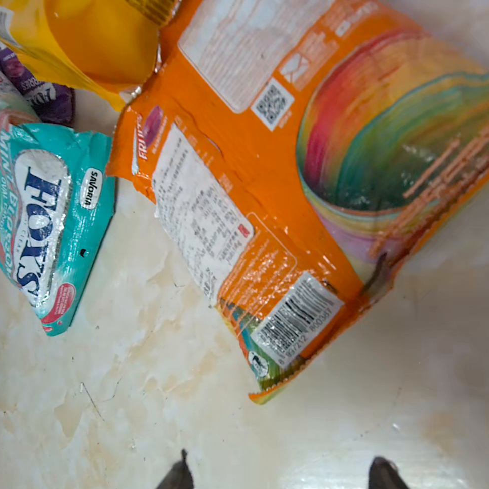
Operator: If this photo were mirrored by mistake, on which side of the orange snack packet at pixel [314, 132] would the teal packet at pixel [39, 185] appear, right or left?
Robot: right
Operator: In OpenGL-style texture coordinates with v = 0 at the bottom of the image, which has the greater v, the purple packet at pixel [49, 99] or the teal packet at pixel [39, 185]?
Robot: the purple packet
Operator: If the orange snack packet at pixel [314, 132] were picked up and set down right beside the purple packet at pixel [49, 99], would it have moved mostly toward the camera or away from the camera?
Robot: away from the camera
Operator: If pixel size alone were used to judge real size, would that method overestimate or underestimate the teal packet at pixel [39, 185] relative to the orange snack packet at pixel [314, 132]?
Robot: underestimate
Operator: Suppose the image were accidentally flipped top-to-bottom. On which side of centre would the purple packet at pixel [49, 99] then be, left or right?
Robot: left
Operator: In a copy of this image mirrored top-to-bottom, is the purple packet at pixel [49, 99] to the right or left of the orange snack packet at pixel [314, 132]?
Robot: left
